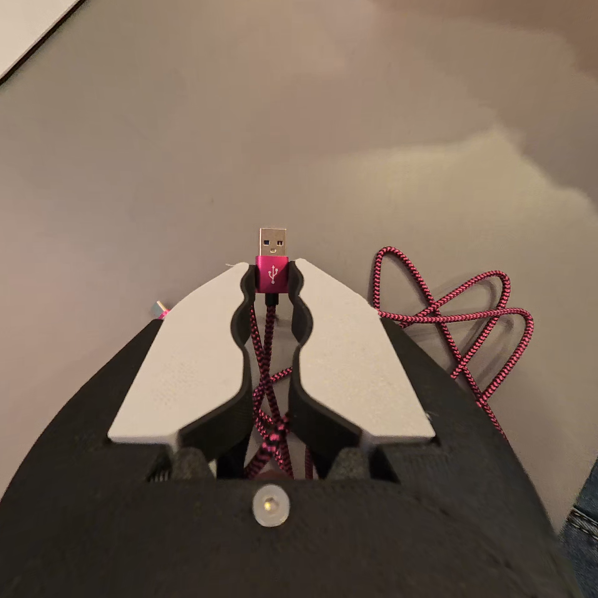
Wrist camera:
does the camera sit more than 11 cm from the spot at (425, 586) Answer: no
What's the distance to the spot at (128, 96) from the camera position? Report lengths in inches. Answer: roughly 6.6 in
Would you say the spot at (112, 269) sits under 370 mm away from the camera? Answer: yes
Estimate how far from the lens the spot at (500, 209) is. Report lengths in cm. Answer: roughly 21.0 cm
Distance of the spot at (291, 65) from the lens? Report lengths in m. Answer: roughly 0.189 m
